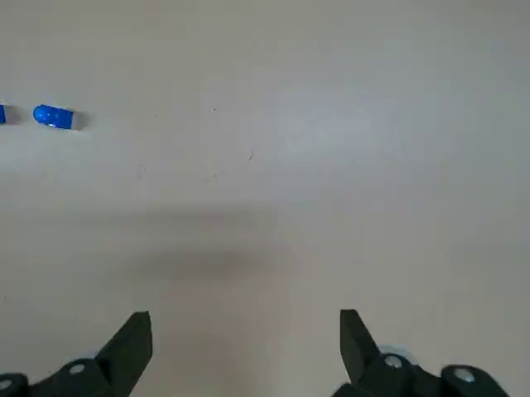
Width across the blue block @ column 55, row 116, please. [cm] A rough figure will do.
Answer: 3 centimeters.
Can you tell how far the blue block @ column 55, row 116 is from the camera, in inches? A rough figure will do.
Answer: 19 inches.
